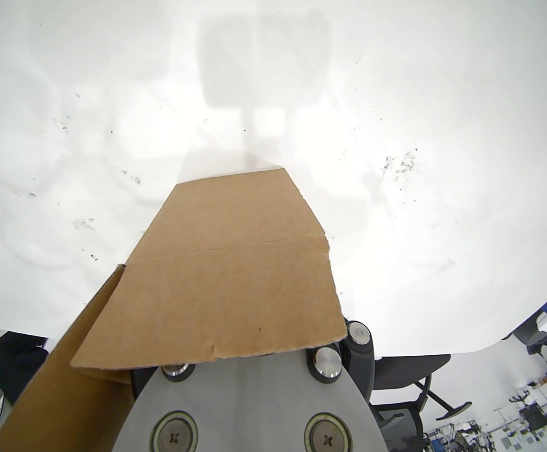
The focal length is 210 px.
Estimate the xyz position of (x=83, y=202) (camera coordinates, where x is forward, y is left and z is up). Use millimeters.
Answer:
(150, 129, 16)

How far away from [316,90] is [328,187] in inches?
2.58

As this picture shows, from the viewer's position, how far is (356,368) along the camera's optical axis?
6.2cm

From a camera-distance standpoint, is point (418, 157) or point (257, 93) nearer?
point (257, 93)

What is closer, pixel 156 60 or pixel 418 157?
pixel 156 60

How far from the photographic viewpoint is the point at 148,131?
0.414ft

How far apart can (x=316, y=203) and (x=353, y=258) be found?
0.076 meters

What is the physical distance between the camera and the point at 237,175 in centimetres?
14.2

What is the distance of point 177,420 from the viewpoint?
0.051 metres

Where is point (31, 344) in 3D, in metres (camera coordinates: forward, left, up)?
(0.236, 0.276, -0.148)

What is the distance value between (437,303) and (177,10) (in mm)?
370

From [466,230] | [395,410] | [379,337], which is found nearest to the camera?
[466,230]

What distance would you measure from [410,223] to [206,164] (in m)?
0.179

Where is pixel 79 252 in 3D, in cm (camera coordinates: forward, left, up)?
(17.6, 15.4, -2.5)

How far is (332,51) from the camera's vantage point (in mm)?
106

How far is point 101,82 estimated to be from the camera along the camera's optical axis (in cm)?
11.0

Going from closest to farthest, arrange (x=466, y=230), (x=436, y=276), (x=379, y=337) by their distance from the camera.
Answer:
(x=466, y=230)
(x=436, y=276)
(x=379, y=337)

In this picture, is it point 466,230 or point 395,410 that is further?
point 395,410

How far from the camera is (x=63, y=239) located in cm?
16.8

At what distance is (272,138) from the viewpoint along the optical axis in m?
0.131

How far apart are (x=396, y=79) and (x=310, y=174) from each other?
3.06 inches

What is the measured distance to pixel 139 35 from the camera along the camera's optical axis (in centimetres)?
10.0

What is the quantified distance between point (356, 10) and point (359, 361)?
0.526 ft
